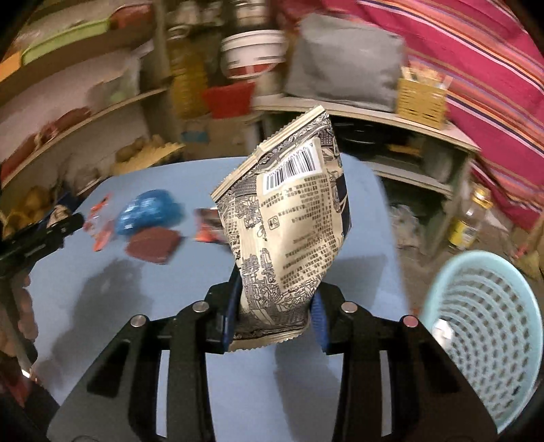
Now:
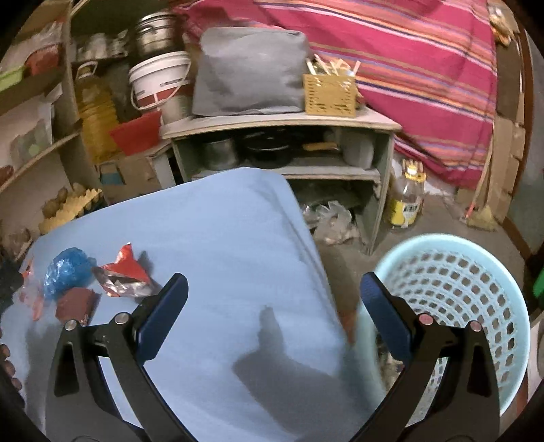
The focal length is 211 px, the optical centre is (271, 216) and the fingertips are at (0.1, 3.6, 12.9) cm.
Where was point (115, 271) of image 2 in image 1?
[215, 215]
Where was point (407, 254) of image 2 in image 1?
[469, 262]
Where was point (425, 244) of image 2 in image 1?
[481, 259]
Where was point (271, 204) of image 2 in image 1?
[369, 196]
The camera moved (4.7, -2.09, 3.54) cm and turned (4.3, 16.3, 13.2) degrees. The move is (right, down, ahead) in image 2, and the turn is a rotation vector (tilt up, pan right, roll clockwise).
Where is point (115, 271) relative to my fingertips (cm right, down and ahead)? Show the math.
In image 1: (215, 215)
Lens distortion: too large to triangulate
Depth ≈ 17.5 cm
Right of the camera ≈ -16.9 cm
Down from the camera ≈ 5.9 cm
From the fingertips = (right, down, depth) − fingertips = (-16.9, 5.9, 17.5) − (0.1, 3.6, 12.9) = (-17.0, 2.3, 4.6) cm
Between the fingers? no
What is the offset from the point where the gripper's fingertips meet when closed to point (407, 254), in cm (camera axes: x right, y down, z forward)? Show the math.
In image 1: (469, 262)
Lens distortion: too large to triangulate
Depth ≈ 20.2 cm
Right of the camera ≈ 15.6 cm
Down from the camera ≈ 4.3 cm
From the fingertips = (right, down, depth) − fingertips = (15.6, 4.3, 20.2) − (0.1, 3.6, 12.9) = (15.5, 0.7, 7.3) cm
Between the fingers? no
